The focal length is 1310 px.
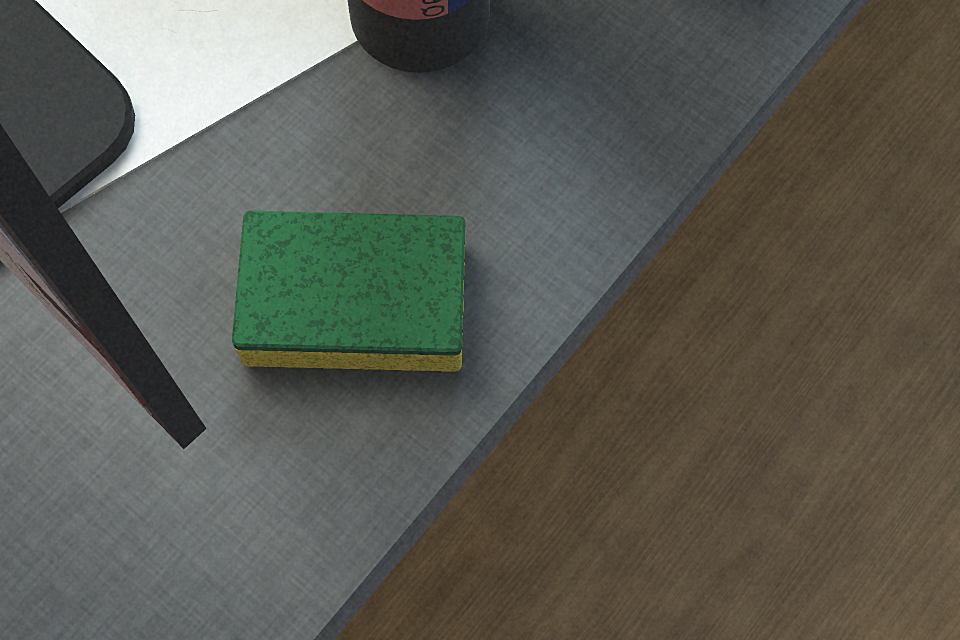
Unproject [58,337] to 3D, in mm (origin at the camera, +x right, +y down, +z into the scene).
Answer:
(-164, 7, 511)

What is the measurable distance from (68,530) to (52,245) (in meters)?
0.286

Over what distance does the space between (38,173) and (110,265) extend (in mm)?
47

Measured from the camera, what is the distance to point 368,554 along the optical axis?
484mm

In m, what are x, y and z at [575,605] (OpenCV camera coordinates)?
(0.080, 0.239, 1.099)

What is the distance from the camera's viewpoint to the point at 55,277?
0.767 ft

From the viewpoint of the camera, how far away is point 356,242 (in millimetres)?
498

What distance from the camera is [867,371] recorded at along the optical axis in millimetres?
1174

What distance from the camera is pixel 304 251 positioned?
1.630 ft

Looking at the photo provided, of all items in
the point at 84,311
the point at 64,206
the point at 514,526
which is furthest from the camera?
the point at 514,526

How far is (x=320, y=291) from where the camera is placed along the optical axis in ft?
1.612

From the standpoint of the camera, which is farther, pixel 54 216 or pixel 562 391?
pixel 562 391

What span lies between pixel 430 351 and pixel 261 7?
181 mm

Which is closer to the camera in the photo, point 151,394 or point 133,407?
point 151,394

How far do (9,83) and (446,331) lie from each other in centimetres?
21.2

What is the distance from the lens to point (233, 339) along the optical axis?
48.4 centimetres

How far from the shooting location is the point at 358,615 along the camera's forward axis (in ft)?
3.587

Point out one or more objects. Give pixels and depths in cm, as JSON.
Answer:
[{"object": "sponge", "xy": [350, 291], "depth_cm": 49.1}]
